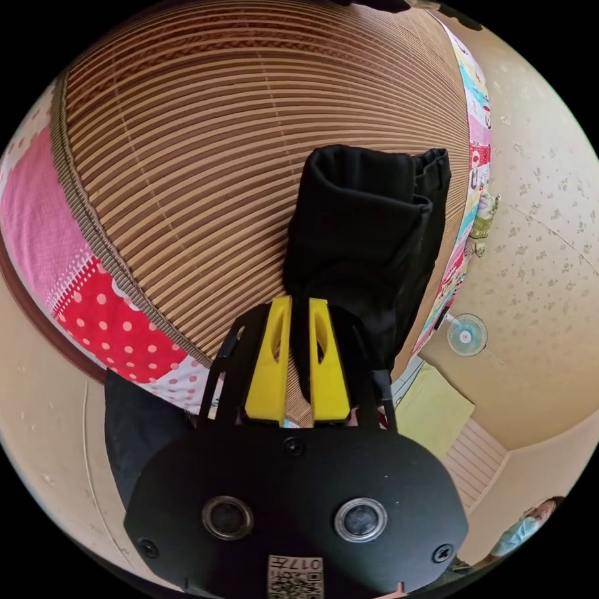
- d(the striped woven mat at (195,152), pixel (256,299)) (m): 0.126
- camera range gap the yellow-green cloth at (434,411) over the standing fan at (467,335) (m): 0.535
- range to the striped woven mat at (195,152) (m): 0.081
